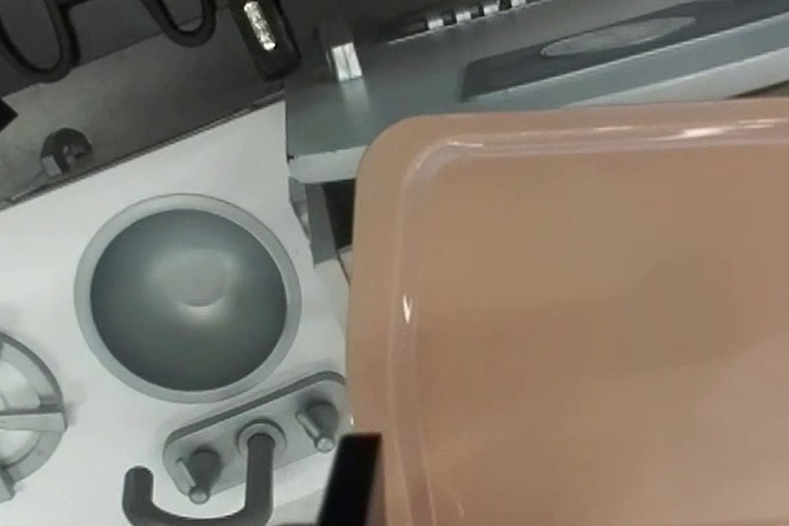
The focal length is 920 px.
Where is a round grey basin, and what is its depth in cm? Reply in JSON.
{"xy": [187, 271], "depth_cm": 69.7}
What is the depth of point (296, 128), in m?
0.335
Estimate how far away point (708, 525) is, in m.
0.277
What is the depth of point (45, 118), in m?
1.008
